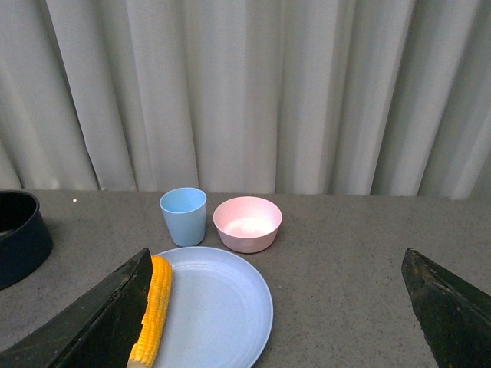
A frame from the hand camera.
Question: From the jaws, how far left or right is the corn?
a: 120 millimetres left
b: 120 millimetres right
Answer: a

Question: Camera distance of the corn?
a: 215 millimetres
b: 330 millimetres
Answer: b

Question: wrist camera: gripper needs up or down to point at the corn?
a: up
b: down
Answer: b

